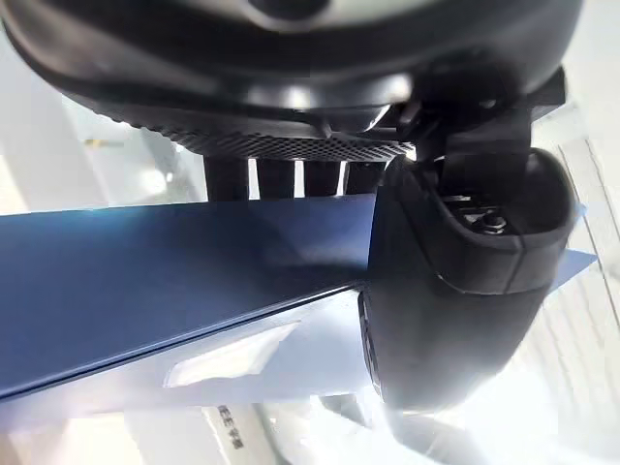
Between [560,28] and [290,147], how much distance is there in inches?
2.30

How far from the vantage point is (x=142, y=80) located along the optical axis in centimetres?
4.7

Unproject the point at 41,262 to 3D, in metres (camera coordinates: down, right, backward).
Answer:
(0.003, -0.064, -0.065)

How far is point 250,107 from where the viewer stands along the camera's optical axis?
5.1 centimetres

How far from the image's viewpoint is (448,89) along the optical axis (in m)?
0.046

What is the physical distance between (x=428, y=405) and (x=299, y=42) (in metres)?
0.084

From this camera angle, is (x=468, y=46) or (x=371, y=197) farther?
(x=371, y=197)

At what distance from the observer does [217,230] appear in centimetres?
8.8

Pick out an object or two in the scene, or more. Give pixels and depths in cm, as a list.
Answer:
- blue cover (145,280): 7.1 cm

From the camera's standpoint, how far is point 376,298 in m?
0.073

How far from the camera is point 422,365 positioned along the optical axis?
0.072 m

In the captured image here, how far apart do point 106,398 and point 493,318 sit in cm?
9.9

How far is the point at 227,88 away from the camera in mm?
48

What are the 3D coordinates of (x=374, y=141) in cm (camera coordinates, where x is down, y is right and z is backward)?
(-2.9, 1.4, -7.8)

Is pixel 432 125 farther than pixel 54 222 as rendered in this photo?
No

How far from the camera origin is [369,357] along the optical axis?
0.279 ft

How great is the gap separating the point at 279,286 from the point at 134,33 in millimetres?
59

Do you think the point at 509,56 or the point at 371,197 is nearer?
the point at 509,56
